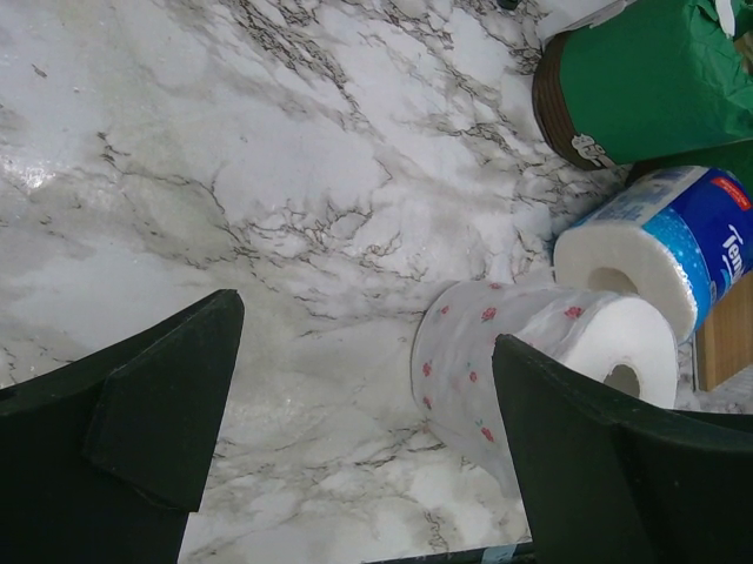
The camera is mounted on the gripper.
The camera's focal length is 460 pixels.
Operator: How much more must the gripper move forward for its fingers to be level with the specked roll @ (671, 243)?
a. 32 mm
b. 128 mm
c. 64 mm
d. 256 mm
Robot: b.
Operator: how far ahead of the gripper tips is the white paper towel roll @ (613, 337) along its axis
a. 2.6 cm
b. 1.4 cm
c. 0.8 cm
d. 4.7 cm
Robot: d.
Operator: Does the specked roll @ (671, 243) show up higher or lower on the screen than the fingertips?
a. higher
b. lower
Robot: a.
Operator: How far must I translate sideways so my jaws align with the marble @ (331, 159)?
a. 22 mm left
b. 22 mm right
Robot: a.
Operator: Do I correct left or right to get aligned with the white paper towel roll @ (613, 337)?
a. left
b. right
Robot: b.
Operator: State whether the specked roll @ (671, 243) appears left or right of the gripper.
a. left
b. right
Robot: b.
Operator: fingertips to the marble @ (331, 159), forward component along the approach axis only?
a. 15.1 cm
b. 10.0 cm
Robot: a.
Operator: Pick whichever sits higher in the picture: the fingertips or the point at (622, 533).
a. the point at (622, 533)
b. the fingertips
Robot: b.
